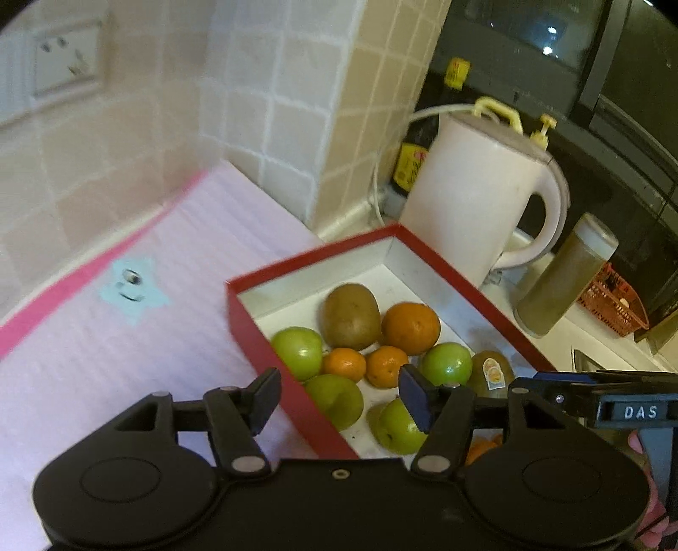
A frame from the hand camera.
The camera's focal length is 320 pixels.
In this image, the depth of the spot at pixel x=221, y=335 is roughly 28 cm.
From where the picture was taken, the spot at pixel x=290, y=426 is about 24 cm away.
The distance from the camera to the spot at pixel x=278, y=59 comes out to 25 cm.
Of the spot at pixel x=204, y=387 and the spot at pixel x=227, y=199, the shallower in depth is the spot at pixel x=204, y=387.
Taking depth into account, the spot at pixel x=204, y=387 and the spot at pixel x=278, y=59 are 32 cm apart.
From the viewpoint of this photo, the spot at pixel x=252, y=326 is 23 cm away.
